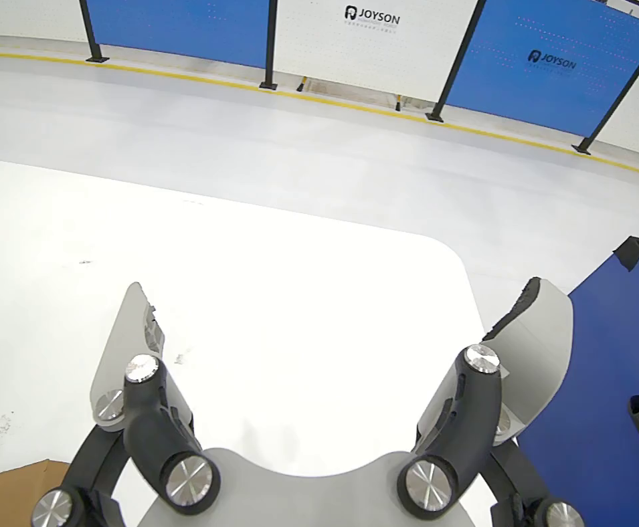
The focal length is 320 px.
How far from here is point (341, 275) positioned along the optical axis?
37.0 cm

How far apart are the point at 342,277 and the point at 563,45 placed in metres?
3.170

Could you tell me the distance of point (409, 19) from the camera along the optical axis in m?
2.251

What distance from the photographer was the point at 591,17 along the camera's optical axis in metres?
2.104

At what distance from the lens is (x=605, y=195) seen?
2119 mm

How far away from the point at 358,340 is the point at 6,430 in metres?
0.284

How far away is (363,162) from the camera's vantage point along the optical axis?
6.409ft

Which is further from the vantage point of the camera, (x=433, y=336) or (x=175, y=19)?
(x=175, y=19)

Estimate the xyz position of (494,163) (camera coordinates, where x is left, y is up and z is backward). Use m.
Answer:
(-1.226, 0.712, -2.196)

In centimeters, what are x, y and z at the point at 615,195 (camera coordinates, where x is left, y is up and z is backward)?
(-214.6, 49.3, -214.4)

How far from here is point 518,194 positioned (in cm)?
194.9

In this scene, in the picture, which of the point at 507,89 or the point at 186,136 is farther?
the point at 507,89

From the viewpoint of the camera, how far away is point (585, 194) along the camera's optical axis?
207.8 cm

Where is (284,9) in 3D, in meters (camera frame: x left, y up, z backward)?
(0.268, 1.865, -2.270)

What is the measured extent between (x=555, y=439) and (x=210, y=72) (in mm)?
3147

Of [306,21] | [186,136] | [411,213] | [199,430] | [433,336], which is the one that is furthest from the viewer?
[306,21]

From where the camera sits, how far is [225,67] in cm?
273.9

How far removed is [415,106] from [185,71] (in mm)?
1946

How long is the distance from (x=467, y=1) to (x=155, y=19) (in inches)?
91.15

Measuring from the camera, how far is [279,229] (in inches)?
16.22

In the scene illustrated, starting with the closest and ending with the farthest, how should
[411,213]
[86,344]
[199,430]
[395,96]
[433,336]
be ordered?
[199,430], [86,344], [433,336], [411,213], [395,96]

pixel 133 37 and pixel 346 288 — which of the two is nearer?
pixel 346 288

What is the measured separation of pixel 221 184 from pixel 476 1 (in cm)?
224.6
